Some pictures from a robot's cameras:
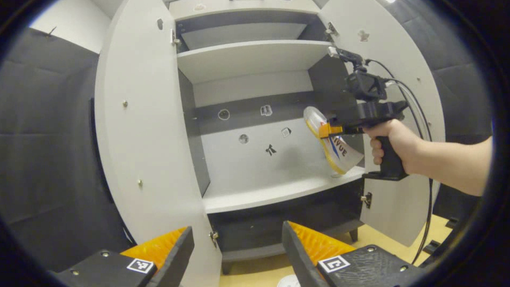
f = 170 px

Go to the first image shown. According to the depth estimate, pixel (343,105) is 49.1cm from the camera.
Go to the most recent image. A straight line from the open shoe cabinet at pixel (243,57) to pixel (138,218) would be 52.8cm long.
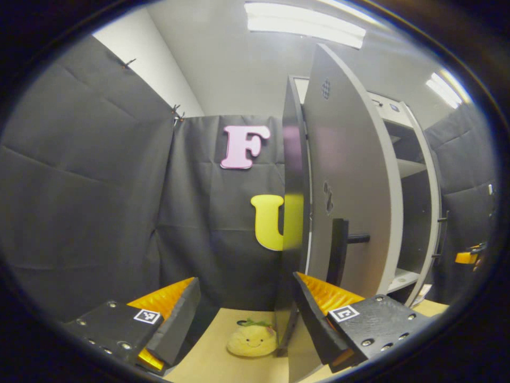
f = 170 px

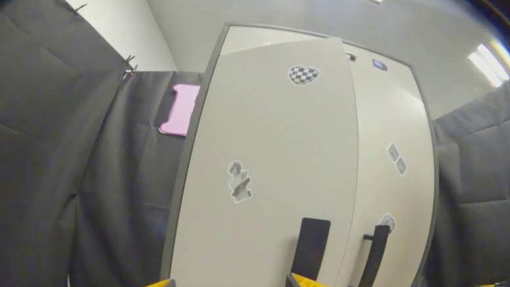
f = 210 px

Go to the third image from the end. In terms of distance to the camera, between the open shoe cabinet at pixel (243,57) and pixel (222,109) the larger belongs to pixel (222,109).
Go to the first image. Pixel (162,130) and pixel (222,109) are 38.8cm apart.
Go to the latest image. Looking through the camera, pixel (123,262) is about 65.5cm away.
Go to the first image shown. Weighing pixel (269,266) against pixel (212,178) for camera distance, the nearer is pixel (269,266).
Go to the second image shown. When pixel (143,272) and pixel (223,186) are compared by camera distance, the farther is pixel (223,186).
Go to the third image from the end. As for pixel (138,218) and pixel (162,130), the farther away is pixel (162,130).
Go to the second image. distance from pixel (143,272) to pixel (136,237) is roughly 21.0cm
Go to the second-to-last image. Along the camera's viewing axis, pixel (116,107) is 46.7cm out.
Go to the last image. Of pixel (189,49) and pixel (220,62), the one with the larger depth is pixel (189,49).
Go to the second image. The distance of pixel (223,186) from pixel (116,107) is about 73.7cm.
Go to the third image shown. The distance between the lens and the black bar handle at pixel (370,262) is 17.3cm.
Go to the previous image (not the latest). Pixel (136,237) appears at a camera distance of 62.1cm.
